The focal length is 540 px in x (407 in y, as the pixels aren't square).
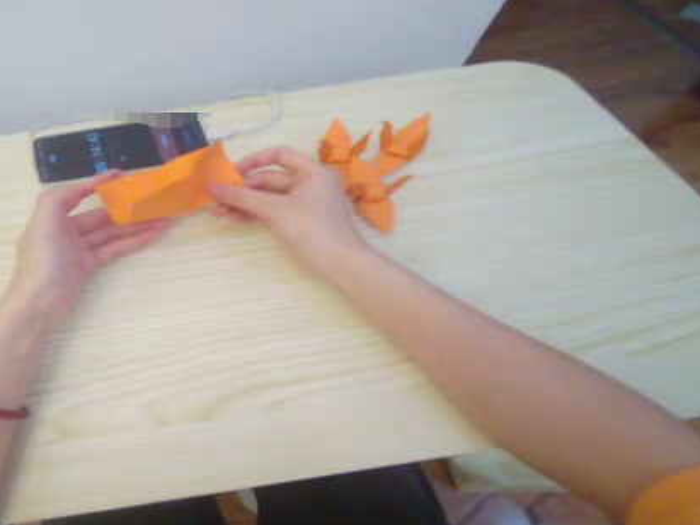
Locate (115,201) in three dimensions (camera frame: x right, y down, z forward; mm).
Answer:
(-153, -57, 344)

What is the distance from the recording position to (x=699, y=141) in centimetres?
170.5

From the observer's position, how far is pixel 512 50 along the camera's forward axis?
1695 mm

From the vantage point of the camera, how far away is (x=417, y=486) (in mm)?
490

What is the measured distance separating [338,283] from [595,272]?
0.19 m

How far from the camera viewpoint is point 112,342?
1.070 ft

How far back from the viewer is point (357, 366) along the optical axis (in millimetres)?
363

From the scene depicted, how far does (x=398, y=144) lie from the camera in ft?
1.51

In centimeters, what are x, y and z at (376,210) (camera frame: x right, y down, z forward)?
(1.6, -5.1, 43.0)

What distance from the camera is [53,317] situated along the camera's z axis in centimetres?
29.1

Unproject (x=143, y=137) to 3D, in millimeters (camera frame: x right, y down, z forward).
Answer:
(-164, -140, 427)

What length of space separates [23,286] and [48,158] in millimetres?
194

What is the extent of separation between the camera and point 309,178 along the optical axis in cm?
37.4

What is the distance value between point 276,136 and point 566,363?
0.975 ft

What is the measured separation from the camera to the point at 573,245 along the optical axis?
461 mm
